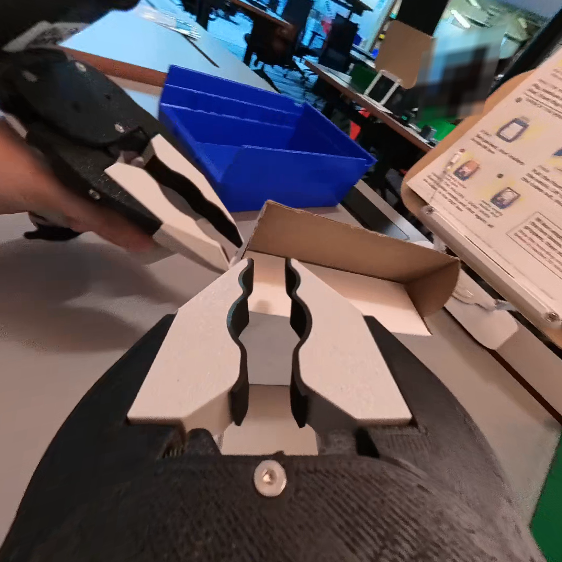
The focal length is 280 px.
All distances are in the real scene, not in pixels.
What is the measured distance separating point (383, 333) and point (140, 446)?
0.07 meters

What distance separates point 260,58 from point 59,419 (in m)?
4.06

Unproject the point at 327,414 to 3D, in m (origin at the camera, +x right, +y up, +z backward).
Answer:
(0.011, -0.033, -0.068)

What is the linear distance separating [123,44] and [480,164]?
740 mm

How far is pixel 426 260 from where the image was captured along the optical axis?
0.698 ft

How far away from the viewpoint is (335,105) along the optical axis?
6.717ft

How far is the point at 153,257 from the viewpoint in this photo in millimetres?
196

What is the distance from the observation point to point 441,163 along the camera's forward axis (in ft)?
1.39

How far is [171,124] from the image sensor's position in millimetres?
395

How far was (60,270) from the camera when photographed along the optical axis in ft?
0.77

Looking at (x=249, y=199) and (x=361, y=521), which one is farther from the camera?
(x=249, y=199)

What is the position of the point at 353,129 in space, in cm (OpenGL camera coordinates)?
(73.8, 153.6, -287.8)

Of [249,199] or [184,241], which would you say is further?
[249,199]

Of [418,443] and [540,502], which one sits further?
[540,502]

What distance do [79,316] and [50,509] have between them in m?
0.21

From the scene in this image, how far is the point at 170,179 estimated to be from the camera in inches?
7.99

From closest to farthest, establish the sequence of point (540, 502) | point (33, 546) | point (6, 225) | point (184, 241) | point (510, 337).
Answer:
point (33, 546)
point (184, 241)
point (6, 225)
point (540, 502)
point (510, 337)

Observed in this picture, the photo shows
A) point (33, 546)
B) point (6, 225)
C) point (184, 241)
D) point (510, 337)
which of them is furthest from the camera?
point (510, 337)

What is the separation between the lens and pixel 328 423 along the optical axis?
0.07 metres

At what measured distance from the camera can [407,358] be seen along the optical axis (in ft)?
0.26

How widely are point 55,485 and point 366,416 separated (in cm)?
6.4

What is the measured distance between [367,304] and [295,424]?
11.8cm

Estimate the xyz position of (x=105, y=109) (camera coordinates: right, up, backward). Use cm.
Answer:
(-10.6, 10.4, -16.5)
